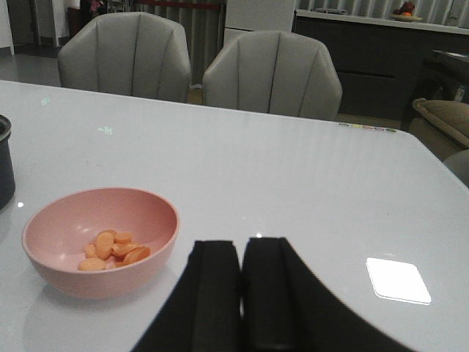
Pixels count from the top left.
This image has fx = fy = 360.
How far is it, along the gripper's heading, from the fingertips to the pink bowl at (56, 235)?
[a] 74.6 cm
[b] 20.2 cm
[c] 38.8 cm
b
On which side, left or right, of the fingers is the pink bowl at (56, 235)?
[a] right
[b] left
b
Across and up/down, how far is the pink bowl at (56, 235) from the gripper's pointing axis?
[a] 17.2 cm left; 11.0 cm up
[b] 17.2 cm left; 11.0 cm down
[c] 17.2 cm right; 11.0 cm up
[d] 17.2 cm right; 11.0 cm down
b
